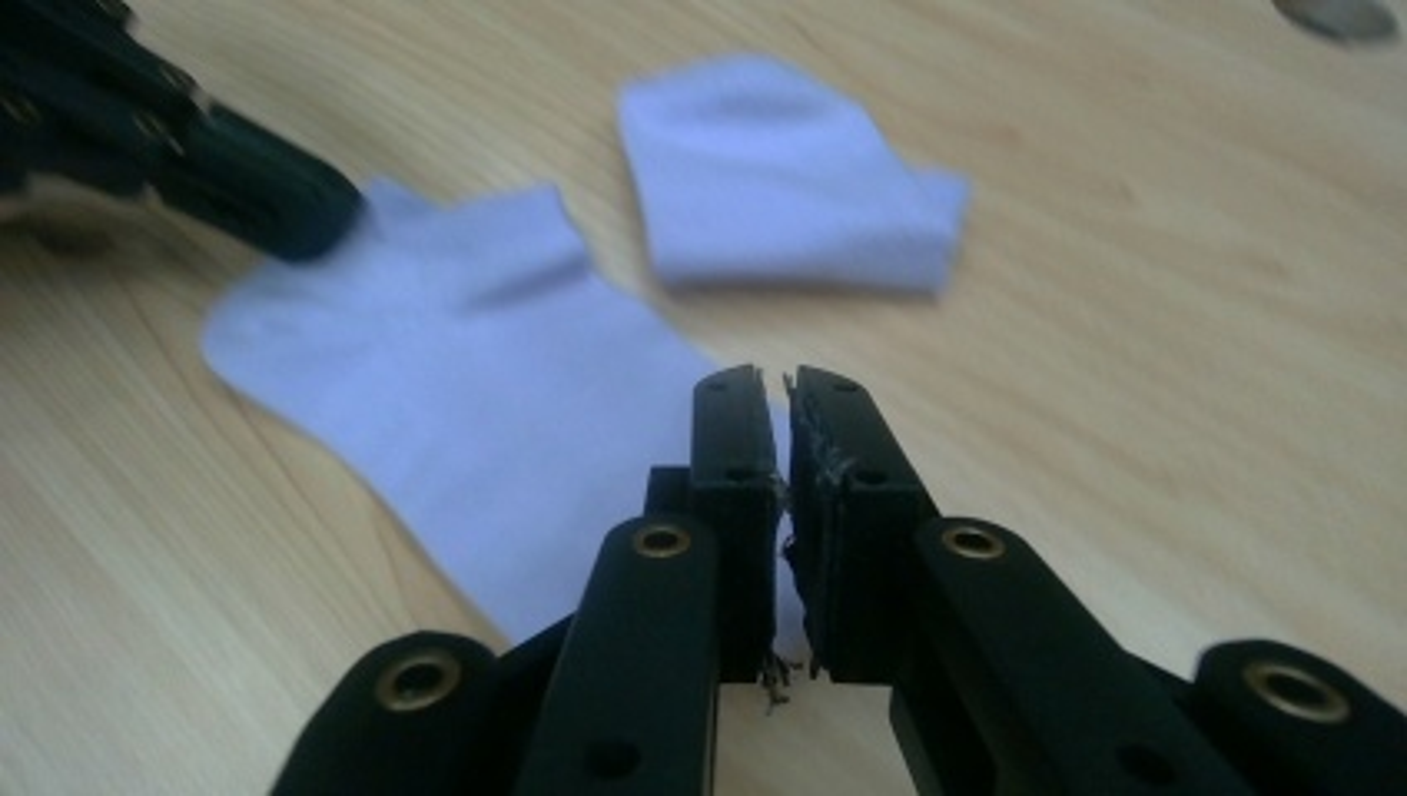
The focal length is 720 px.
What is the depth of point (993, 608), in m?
0.062
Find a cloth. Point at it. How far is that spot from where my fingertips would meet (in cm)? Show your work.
Where the fingertips would meet: at (759, 439), depth: about 11.2 cm
Cloth: at (778, 194), depth: about 19.6 cm
Forward = object depth - fingertip depth = 19.6 - 11.2 = 8.4 cm
Right of the fingertips: about 1.2 cm
Down from the fingertips: about -6.2 cm
Straight-line distance = sqrt(forward^2 + right^2 + down^2) = sqrt(8.4^2 + 1.2^2 + (-6.2)^2) = 10.5 cm
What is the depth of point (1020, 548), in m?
0.070
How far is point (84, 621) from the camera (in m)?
0.152
